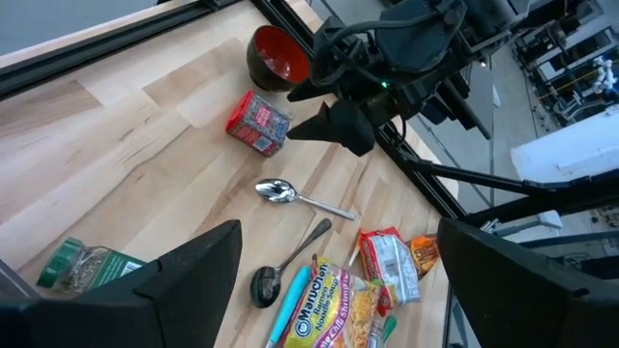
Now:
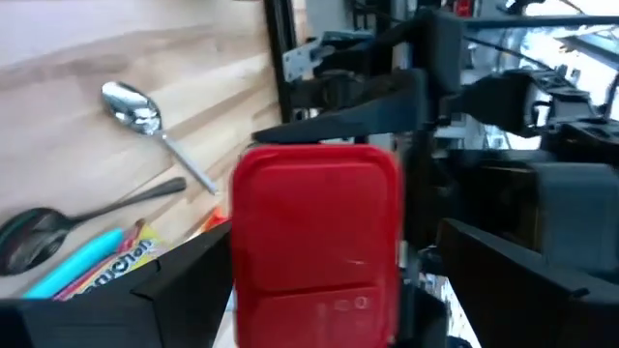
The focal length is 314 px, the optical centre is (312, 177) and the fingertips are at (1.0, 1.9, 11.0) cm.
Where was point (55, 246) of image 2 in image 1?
[278, 286]
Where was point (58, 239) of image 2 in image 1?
[277, 282]
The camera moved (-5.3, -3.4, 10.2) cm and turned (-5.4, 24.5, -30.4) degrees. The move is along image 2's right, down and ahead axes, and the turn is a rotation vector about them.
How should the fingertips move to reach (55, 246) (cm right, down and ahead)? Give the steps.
Same point in image 1: (278, 286)
Lens distortion: small
Corrected for the turn = (278, 286) rotated by (5.4, -24.5, 30.4) degrees = (80, 196)
Parallax in y = 196 - 246 = -50 px
Pixels from centre = 196 - 177 = 19 px
Depth = (focal length × move down - pixels from centre × move ahead) / parallax = (314 × (-3.4) - 19 × 10.2) / (-50) = (-1067.6 - 193.8) / (-50) = -1261.4 / (-50) = 25.2 cm
Right of the camera ≈ -20.9 cm
Down from the camera ≈ 5.6 cm
From the fingertips = (right, down, depth) - fingertips = (-20.9, 5.6, 25.2) - (1.0, 1.9, 11.0) = (-21.9, 3.7, 14.2) cm
Is that point where the fingertips would close? no
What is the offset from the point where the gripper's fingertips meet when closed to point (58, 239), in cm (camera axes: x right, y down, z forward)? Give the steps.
Same point in image 1: (277, 282)
Lens distortion: small
Corrected for the turn = (277, 282) rotated by (5.4, -24.5, 30.4) degrees = (81, 191)
Parallax in y = 191 - 239 = -48 px
Pixels from centre = 191 - 177 = 14 px
Depth = (focal length × move down - pixels from centre × move ahead) / parallax = (314 × (-3.4) - 14 × 10.2) / (-48) = (-1067.6 - 142.8) / (-48) = -1210.4 / (-48) = 25.2 cm
Right of the camera ≈ -20.6 cm
Down from the camera ≈ 5.1 cm
From the fingertips = (right, down, depth) - fingertips = (-20.6, 5.1, 25.2) - (1.0, 1.9, 11.0) = (-21.6, 3.2, 14.2) cm
Is that point where the fingertips would close? no
